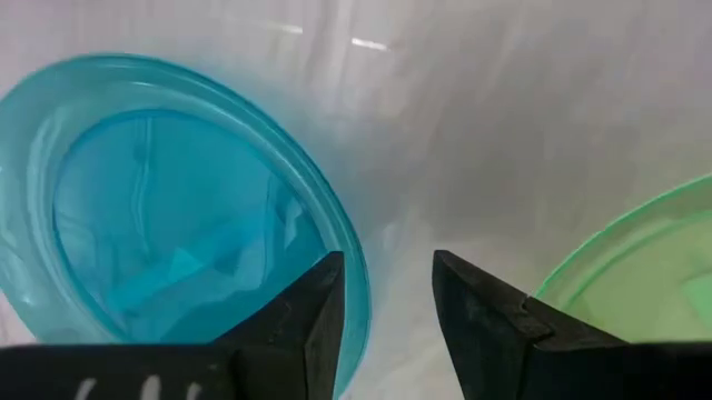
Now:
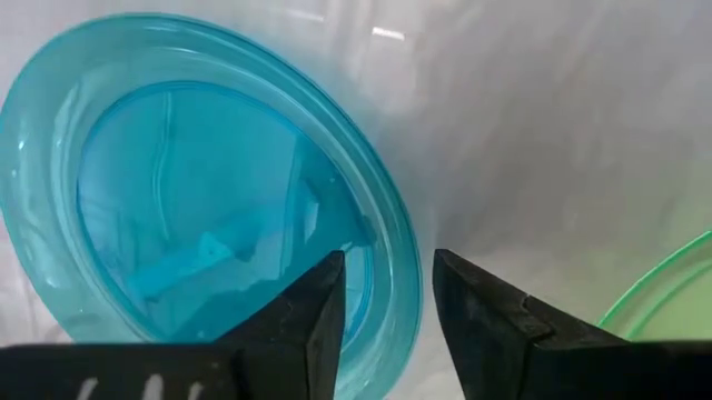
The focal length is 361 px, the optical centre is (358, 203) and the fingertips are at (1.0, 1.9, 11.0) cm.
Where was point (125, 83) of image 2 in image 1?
[97, 113]
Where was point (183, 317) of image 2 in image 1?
[162, 330]
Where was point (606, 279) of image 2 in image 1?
[542, 262]
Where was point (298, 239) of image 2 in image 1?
[278, 246]
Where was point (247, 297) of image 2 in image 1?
[226, 307]
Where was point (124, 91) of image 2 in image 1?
[96, 120]
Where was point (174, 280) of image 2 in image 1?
[153, 293]
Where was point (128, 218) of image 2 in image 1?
[106, 235]
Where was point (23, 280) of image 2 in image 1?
[1, 298]
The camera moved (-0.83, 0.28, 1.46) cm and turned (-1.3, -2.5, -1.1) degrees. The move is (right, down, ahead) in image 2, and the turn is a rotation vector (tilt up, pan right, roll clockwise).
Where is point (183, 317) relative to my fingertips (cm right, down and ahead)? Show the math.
Match in image 1: (162, 330)
Lens distortion: small
Corrected for the turn = (162, 330) rotated by (1.3, 2.5, 1.1) degrees = (181, 315)
Shift in x = 181 − 183 = -2 px, too small to triangulate
Depth ≈ 14.9 cm
Right of the camera = (x − centre x) × depth ÷ focal length = (183 − 358) × 14.9 ÷ 361 = -7.2 cm
Down from the camera = (y − centre y) × depth ÷ focal length = (317 − 203) × 14.9 ÷ 361 = 4.7 cm
From the fingertips = (right, down, depth) − fingertips = (-7.2, 4.7, 14.9) − (1.0, 1.9, 11.0) = (-8.2, 2.8, 3.9) cm
Would closing now pinch that exact spot? no
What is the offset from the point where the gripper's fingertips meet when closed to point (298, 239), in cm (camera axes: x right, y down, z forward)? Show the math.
Match in image 1: (278, 246)
Lens distortion: small, but the shift is too small to rely on once the turn is undone
Depth ≈ 12.5 cm
Right of the camera = (x − centre x) × depth ÷ focal length = (298 − 358) × 12.5 ÷ 361 = -2.1 cm
Down from the camera = (y − centre y) × depth ÷ focal length = (239 − 203) × 12.5 ÷ 361 = 1.2 cm
From the fingertips = (right, down, depth) − fingertips = (-2.1, 1.2, 12.5) − (1.0, 1.9, 11.0) = (-3.1, -0.7, 1.5) cm
Would closing now pinch that exact spot? no
